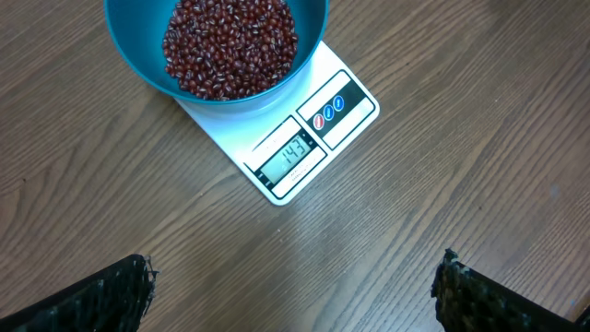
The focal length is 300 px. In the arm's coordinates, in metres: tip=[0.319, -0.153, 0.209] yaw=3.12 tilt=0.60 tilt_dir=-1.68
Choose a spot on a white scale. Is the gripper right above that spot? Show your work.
White scale: at (281, 135)
Where the gripper would land: (282, 228)
Gap right in the picture: about -0.003 m
Gap up in the picture: about 0.092 m
Picture right, in the arm's axes = (cos(yaw), sin(yaw)) = (cos(3.12), sin(3.12)) = (-1.000, 0.022)
Picture up, in the arm's axes = (-sin(yaw), cos(yaw)) = (-0.022, -1.000)
Move = gap right * picture right + gap up * picture up = -0.003 * (-1.000, 0.022) + 0.092 * (-0.022, -1.000) = (0.001, -0.092) m
New position = tip + move = (0.319, -0.153) + (0.001, -0.092) = (0.320, -0.245) m
Length of the move = sqrt(0.001^2 + (-0.092)^2) = 0.092 m
Lined up (within 0.02 m)? 0.092 >= 0.02, so no
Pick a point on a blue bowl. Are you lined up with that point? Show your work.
Blue bowl: at (138, 17)
Where the gripper would land: (282, 228)
Gap right in the picture: about -0.124 m
Gap up in the picture: about 0.176 m
Picture right, in the arm's axes = (cos(yaw), sin(yaw)) = (cos(3.12), sin(3.12)) = (-1.000, 0.022)
Picture up, in the arm's axes = (-sin(yaw), cos(yaw)) = (-0.022, -1.000)
Move = gap right * picture right + gap up * picture up = -0.124 * (-1.000, 0.022) + 0.176 * (-0.022, -1.000) = (0.120, -0.179) m
New position = tip + move = (0.319, -0.153) + (0.120, -0.179) = (0.439, -0.332) m
Length of the move = sqrt(0.120^2 + (-0.179)^2) = 0.216 m
Lined up (within 0.02 m)? 0.216 >= 0.02, so no
